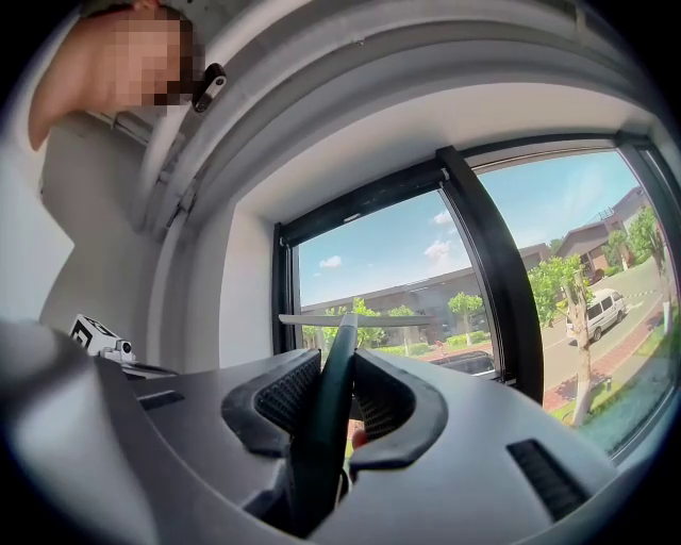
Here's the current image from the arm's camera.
(1) What is the distance between the camera and the handle located at 332,397?
Solution: 3.2 inches
(2) how far between the point at 437,351 and the point at 427,252
Solution: 14.5 inches
(3) Which is further off, the point at 432,199 or the point at 437,351?
Solution: the point at 432,199
(4) Using depth, how far is the point at 454,256 from the handle located at 332,397?
Solution: 25.0 inches
